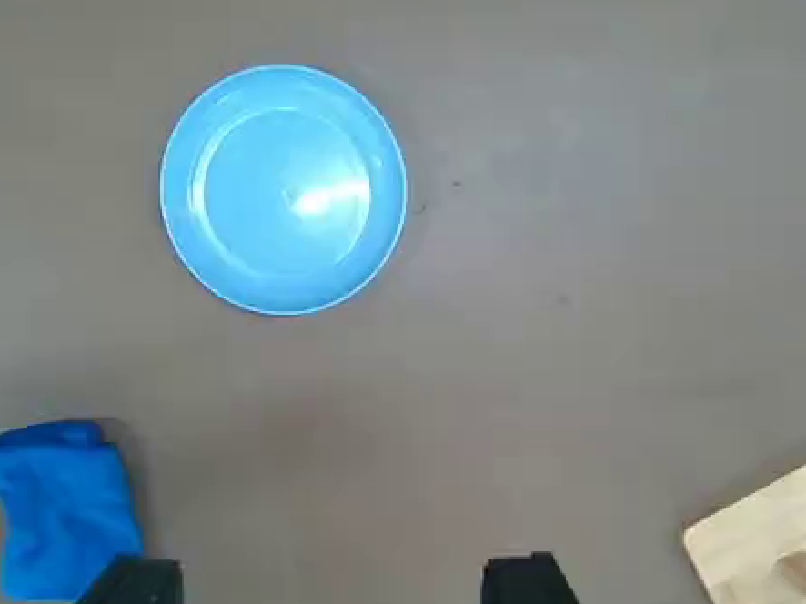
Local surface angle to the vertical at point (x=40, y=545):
70 deg
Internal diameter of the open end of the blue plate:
18 cm
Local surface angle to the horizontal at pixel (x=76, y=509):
3 deg
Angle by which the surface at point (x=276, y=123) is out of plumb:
89 deg
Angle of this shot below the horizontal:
84 deg
